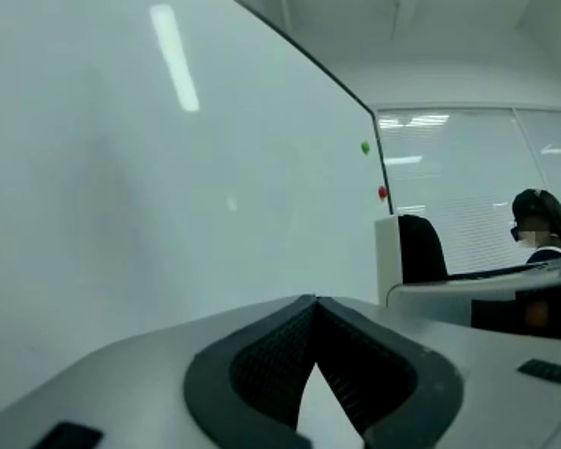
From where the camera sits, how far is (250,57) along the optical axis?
0.966 feet

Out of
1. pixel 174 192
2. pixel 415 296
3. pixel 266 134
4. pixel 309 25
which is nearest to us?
pixel 415 296

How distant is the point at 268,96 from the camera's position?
1.009ft

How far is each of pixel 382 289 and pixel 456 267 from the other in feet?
5.123

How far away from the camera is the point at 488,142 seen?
1236mm

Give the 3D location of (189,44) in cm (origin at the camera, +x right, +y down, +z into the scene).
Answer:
(-12.1, -21.5, 22.6)

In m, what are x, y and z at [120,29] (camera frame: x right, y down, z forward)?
(-0.180, -0.195, 0.169)

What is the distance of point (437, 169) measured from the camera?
134.2 centimetres

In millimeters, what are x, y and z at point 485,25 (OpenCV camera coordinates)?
(2037, -1948, 1202)

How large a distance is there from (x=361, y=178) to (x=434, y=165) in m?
1.309

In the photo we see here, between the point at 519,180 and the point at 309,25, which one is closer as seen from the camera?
the point at 519,180

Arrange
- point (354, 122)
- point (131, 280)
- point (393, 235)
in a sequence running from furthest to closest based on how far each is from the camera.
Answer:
1. point (354, 122)
2. point (131, 280)
3. point (393, 235)

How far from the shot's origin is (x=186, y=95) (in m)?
0.220

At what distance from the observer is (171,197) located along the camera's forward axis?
0.657ft

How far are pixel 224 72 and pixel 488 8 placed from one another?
284.2cm

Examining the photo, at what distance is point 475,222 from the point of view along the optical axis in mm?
1239

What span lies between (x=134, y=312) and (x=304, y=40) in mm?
2321

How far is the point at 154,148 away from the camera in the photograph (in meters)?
0.194

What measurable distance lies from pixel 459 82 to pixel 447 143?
0.603 m

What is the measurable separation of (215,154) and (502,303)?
0.842 ft

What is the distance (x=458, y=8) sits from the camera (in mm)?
1158

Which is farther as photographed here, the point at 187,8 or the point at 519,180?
the point at 519,180

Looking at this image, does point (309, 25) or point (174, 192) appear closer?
point (174, 192)
